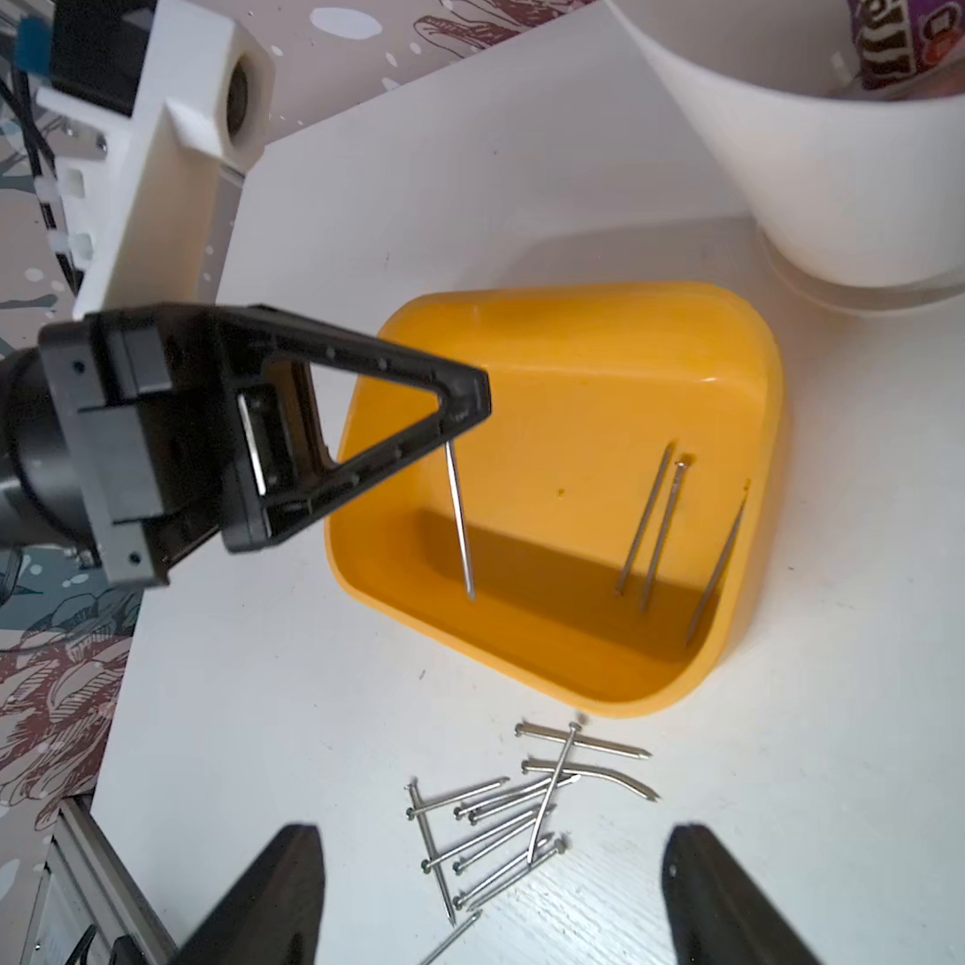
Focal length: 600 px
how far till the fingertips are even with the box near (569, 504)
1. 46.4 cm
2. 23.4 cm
2
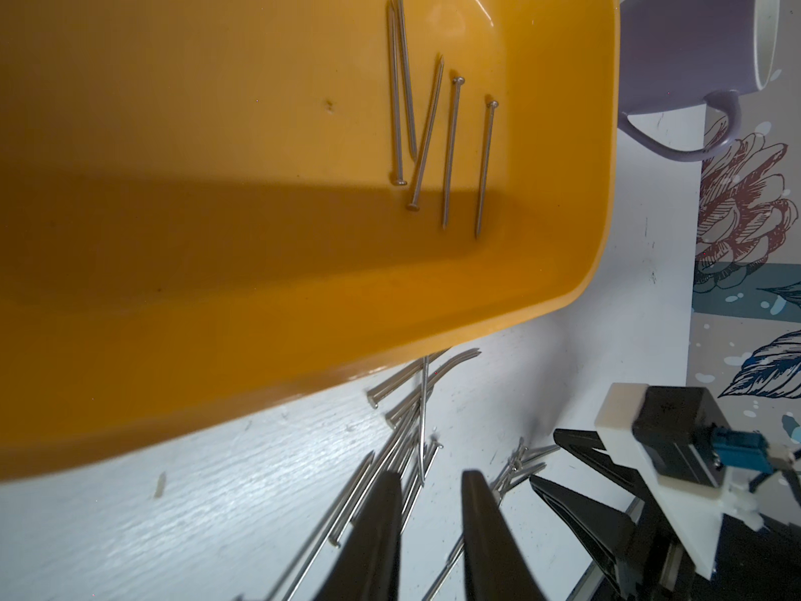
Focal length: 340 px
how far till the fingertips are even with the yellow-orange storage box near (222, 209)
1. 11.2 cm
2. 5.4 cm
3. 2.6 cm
2
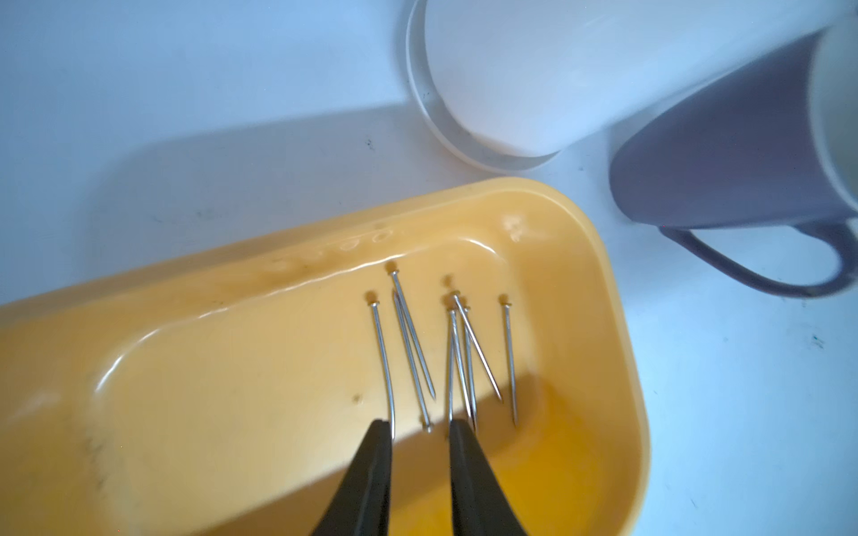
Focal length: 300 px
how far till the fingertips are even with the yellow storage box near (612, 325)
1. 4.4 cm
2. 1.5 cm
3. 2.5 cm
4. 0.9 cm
1
